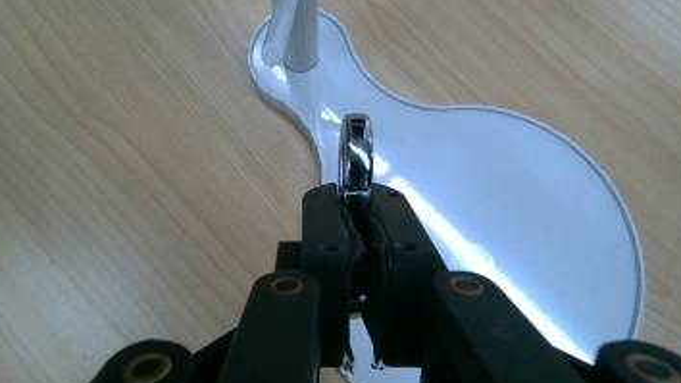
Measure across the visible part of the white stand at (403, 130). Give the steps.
True size ≈ 25.4 cm
Edges: (258, 27), (641, 298)
Size in pixels = √((641 - 258)² + (298 - 27)²) = 469 px
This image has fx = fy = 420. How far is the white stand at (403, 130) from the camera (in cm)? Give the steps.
Depth = focal length × true size / size in pixels = 420 × 25.4 / 469 = 22.7 cm
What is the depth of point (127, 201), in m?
0.235
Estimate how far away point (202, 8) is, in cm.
25.0
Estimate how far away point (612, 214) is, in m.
0.219
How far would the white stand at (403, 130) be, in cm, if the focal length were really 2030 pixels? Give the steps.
Depth = focal length × true size / size in pixels = 2030 × 25.4 / 469 = 109.9 cm
